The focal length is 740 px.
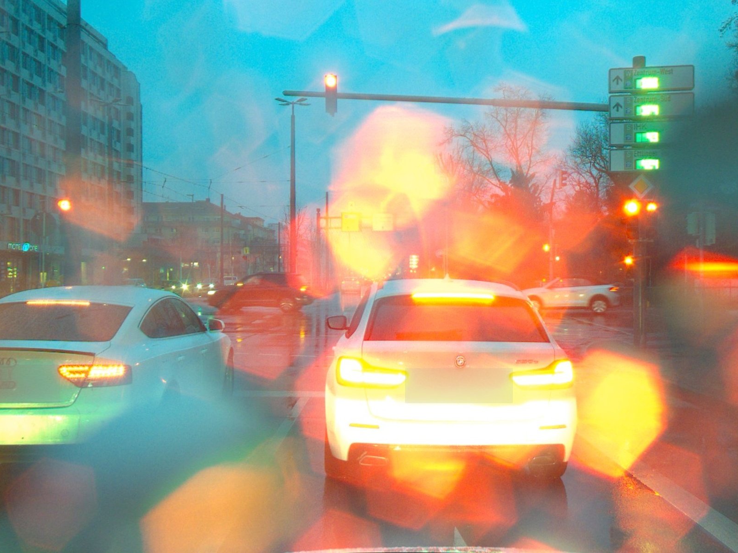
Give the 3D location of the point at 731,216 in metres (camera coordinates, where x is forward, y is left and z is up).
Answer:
(15.61, -7.77, 1.22)

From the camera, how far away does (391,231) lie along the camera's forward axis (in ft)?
227

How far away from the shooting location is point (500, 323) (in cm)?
489

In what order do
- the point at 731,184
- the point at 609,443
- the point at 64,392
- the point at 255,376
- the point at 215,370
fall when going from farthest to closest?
1. the point at 731,184
2. the point at 255,376
3. the point at 215,370
4. the point at 64,392
5. the point at 609,443

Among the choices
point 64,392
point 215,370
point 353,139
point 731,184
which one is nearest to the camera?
point 64,392

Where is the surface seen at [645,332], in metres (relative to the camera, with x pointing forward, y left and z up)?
(4.62, -1.75, -0.34)

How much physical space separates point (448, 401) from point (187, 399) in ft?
8.43

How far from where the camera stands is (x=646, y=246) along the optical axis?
249ft

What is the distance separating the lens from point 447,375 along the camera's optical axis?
16.0ft

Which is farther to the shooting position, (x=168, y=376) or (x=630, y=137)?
(x=630, y=137)

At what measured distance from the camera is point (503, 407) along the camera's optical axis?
15.8 ft

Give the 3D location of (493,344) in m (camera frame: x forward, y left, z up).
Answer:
(4.87, -0.82, -0.42)

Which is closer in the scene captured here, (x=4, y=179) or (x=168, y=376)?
(x=168, y=376)

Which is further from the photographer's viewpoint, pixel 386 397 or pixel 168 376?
pixel 168 376

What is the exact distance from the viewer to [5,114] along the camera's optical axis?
251 feet

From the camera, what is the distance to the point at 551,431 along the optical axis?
15.6 feet

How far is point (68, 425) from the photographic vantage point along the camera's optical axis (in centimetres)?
508

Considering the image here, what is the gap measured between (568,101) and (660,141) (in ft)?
7.14

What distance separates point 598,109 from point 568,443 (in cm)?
1289

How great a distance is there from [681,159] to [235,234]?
36.3 meters

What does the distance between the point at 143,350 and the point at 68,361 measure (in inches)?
25.5

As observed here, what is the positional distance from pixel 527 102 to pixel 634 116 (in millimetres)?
2355

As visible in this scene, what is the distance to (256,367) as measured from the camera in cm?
1301
